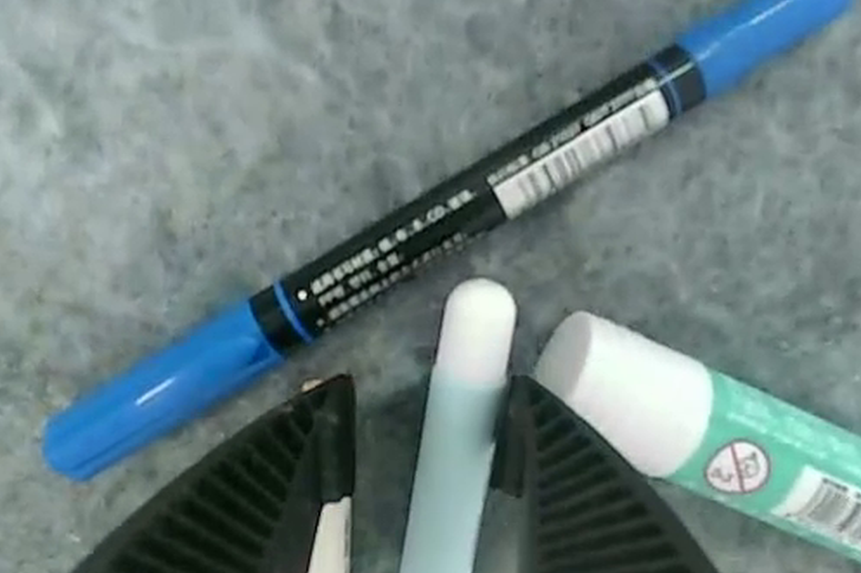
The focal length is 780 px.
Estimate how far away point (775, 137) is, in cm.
12.6
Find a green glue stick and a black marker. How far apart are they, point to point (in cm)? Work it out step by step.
Green glue stick: at (688, 424), depth ≈ 11.6 cm
Black marker: at (238, 345), depth ≈ 11.9 cm
Offset in the image plane ≈ 6.9 cm
Depth offset = 11.9 − 11.6 = 0.3 cm
Distance = √(offset in the image plane² + depth offset²) = √(6.9² + 0.3²) = 6.9 cm
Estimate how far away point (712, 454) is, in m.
0.118
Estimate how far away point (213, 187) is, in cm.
12.3
